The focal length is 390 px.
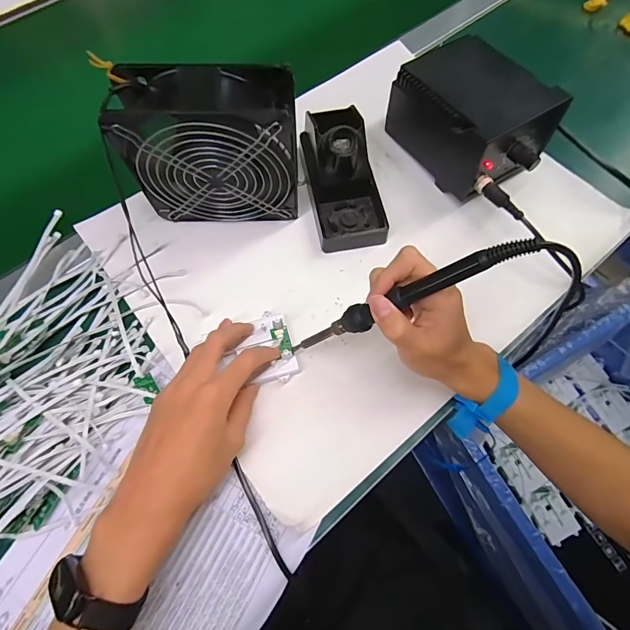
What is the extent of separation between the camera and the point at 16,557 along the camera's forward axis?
1.018 ft

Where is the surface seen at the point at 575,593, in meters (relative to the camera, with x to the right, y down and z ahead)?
(0.284, 0.304, 0.437)

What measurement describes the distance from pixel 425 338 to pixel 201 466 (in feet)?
0.61

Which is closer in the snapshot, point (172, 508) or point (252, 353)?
point (172, 508)

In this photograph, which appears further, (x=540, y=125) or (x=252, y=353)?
(x=540, y=125)

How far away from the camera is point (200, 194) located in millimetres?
374

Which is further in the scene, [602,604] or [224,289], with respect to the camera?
[602,604]

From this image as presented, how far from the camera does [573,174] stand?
0.45m

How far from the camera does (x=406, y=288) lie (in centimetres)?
27.5

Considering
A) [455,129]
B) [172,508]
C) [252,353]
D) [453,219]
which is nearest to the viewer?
[172,508]

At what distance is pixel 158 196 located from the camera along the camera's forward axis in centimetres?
37.6

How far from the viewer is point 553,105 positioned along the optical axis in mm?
373

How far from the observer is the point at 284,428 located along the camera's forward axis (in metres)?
0.35

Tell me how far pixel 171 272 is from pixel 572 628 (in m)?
0.57

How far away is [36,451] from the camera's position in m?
0.32

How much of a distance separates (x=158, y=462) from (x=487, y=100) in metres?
0.43

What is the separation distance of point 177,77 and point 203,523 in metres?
0.36

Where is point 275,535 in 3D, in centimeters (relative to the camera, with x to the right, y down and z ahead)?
(-3.2, 17.5, 31.5)

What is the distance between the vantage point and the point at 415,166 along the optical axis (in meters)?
0.45

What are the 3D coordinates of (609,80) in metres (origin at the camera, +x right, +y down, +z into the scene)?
(0.391, -0.314, 0.514)

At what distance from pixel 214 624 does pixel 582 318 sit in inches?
23.48

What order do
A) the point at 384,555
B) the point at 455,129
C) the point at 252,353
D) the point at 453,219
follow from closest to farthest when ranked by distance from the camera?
1. the point at 252,353
2. the point at 455,129
3. the point at 453,219
4. the point at 384,555

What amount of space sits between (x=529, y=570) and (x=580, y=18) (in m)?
0.73
